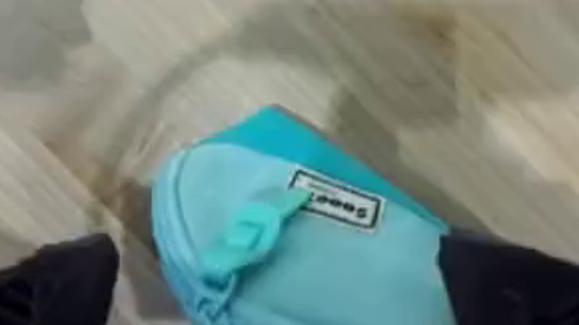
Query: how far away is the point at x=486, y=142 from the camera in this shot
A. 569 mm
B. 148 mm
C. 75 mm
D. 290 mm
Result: D.
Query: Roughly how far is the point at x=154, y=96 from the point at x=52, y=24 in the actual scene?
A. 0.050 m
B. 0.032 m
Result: A.
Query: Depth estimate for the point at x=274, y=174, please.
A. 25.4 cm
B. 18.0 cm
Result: A.
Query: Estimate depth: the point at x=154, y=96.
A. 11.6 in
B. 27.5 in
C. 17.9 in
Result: A.
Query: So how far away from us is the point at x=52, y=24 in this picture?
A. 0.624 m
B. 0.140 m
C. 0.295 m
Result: C.
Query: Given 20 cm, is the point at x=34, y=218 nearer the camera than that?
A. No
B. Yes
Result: A.
